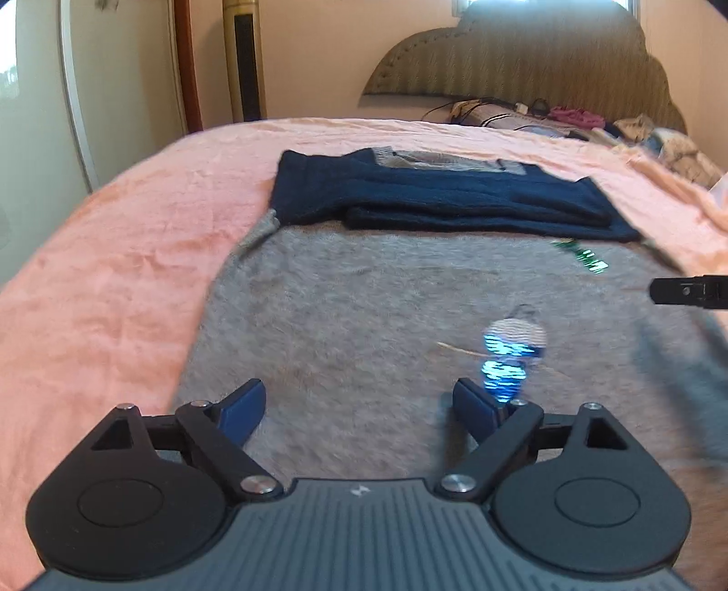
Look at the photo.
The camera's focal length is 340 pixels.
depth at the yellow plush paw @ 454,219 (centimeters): Not in view
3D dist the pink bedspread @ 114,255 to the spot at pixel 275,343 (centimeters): 20.4
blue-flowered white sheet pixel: Blue-flowered white sheet not visible
